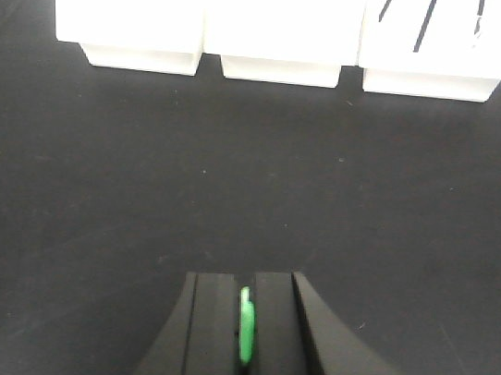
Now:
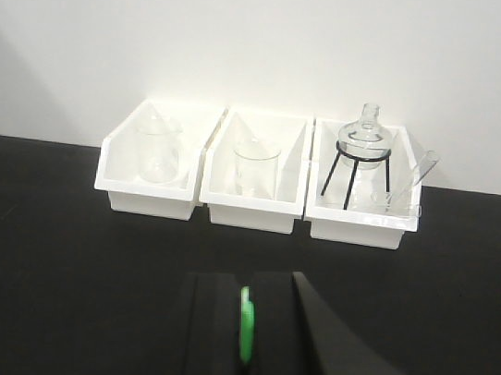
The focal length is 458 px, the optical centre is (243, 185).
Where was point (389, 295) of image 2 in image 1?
[473, 174]
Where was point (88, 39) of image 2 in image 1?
out of view
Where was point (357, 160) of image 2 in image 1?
out of view
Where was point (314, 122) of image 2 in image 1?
out of view
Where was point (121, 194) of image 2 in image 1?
[98, 47]
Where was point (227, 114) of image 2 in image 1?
out of view
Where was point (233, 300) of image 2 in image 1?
on the gripper
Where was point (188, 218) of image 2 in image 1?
[193, 73]
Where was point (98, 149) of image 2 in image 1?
out of view
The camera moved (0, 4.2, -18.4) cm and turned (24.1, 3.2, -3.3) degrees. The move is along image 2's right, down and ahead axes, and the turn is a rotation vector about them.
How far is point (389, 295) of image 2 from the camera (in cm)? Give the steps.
Match in image 1: (473, 174)
Lens distortion: small
With the camera's turn undone = (473, 174) rotated by (-24.1, -3.2, 3.3) degrees = (455, 388)
Disparity in y = 388 - 295 = 93 px
Pixels from centre = 388 - 185 = 203 px
Depth = (focal length * move down - pixels from centre * move ahead) / disparity = (458 * 4.2 - 203 * (-18.4)) / 93 = (1923.6 - (-3735.2)) / 93 = 5658.8 / 93 = 60.8 cm
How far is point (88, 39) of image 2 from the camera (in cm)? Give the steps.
Match in image 1: out of view, so can't triangulate
Depth ~ 82.2 cm
